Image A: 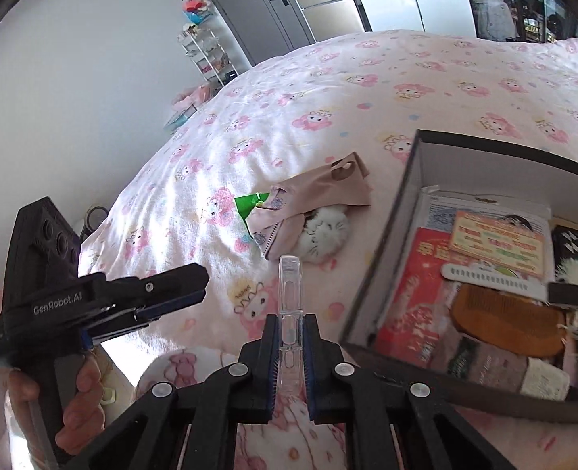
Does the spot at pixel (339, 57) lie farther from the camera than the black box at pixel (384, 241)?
yep
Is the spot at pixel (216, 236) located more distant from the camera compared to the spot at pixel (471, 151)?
yep
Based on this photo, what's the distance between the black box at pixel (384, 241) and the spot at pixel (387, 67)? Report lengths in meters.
About 0.641 m, straight-line.
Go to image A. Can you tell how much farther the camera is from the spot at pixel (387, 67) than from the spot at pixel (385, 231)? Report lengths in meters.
Something like 0.369 m.
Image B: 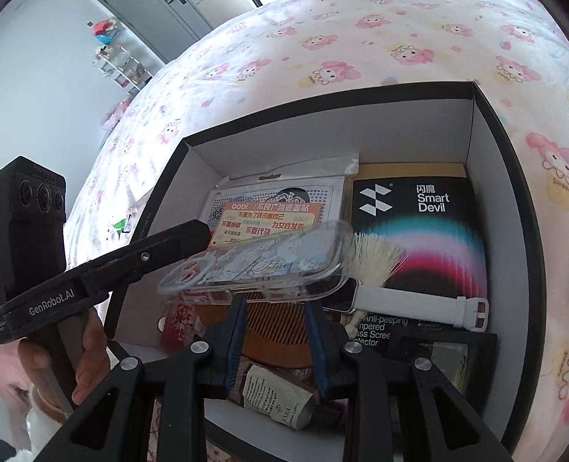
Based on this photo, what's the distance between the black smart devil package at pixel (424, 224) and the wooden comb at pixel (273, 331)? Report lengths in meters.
Roughly 0.132 m.
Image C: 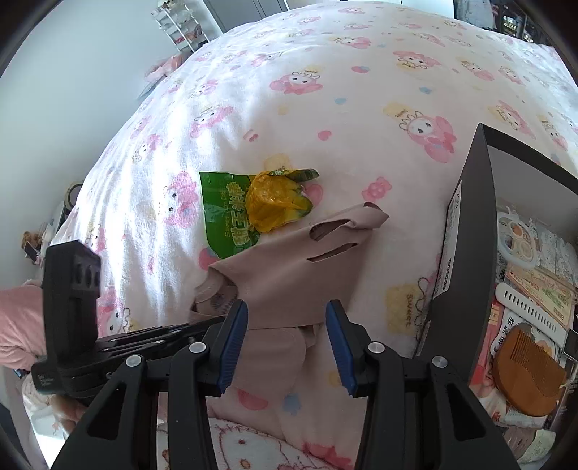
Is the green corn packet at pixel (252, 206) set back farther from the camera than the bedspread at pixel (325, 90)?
nope
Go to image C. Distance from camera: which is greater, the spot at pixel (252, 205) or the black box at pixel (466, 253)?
The spot at pixel (252, 205) is more distant.
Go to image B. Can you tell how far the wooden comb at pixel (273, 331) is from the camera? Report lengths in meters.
Around 0.158 m.
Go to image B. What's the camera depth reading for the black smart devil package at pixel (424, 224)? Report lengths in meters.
Close to 0.149 m.
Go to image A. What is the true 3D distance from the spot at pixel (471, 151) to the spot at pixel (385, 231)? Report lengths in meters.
roughly 0.157 m
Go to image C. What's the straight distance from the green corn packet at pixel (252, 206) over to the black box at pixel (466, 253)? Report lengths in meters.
Straight line: 0.193 m.
